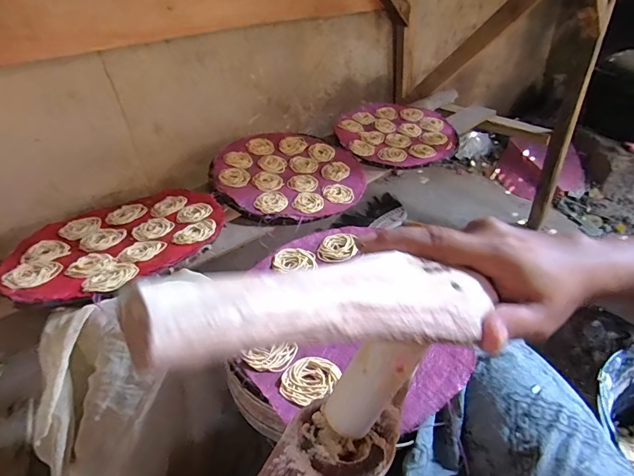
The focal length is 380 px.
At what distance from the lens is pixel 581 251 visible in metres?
0.247

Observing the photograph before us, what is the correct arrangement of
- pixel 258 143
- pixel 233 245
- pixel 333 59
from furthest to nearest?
pixel 333 59, pixel 258 143, pixel 233 245

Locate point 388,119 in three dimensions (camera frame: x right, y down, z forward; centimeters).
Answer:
(22.1, -36.2, 114.2)

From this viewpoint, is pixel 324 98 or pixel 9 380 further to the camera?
pixel 324 98

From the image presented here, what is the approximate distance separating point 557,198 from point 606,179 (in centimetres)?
19.5

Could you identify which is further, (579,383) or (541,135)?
(541,135)

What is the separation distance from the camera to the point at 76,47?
829 mm

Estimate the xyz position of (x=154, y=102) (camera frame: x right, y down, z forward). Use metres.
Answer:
(-0.410, -0.346, 1.011)

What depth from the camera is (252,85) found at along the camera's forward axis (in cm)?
113.2

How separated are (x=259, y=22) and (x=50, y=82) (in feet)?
1.678

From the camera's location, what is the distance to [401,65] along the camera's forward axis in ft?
4.529

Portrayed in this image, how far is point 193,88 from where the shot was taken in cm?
104.3

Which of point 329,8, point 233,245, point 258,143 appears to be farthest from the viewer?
point 329,8

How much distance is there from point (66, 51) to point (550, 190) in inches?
53.22

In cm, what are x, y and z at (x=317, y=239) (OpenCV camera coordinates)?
(0.3, 0.3, 68.1)

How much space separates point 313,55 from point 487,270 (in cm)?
116.1

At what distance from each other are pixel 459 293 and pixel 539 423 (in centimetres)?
37.9

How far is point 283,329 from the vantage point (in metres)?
0.116

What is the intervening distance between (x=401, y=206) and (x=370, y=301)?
51.90 inches

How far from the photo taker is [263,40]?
107.6cm

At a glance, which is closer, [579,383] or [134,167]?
[579,383]

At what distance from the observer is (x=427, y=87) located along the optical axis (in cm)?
133.4

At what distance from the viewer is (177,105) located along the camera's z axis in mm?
1043
